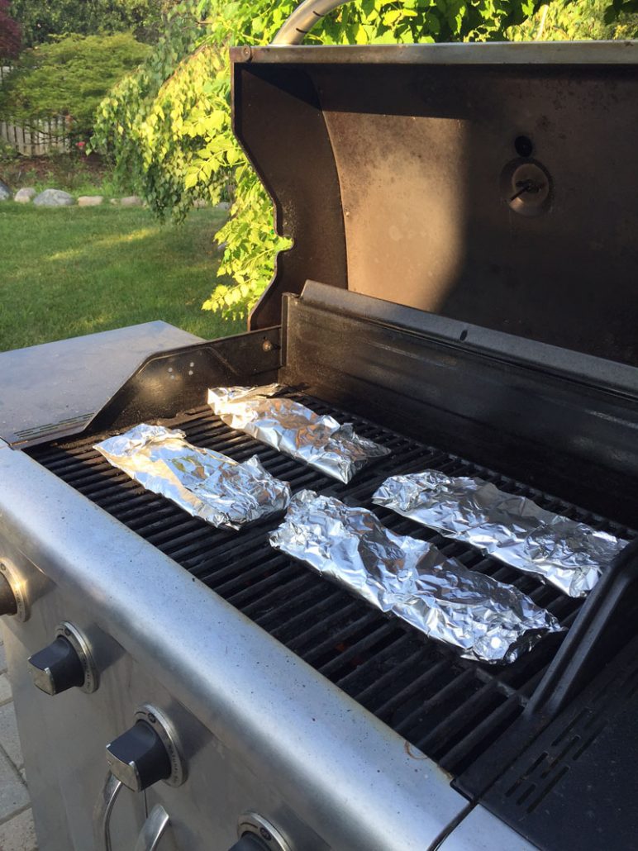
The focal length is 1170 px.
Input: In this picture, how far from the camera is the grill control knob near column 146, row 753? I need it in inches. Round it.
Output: 35 inches
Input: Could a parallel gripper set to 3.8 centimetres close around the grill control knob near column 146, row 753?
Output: No
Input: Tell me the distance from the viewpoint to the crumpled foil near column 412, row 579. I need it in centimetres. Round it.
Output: 96 centimetres
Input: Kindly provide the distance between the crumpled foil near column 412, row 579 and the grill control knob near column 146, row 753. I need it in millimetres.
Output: 253 millimetres
